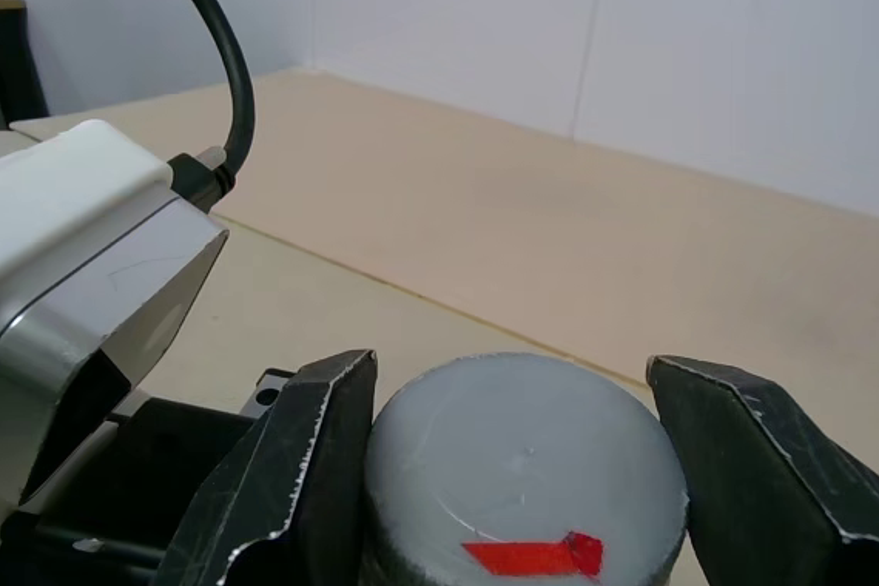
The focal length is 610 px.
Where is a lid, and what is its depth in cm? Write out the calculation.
Pixel: (522, 509)
Endpoints: (365, 462), (683, 539)
Apparent size = sqrt((683 - 365)^2 + (539 - 462)^2) = 327 px
Real size ≈ 4.3 cm
Distance from the camera = focal length * real size / apparent size = 610 * 4.3 / 327 = 8.0 cm
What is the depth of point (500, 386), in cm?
9.6
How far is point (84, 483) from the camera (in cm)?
11.6
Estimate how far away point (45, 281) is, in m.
0.079
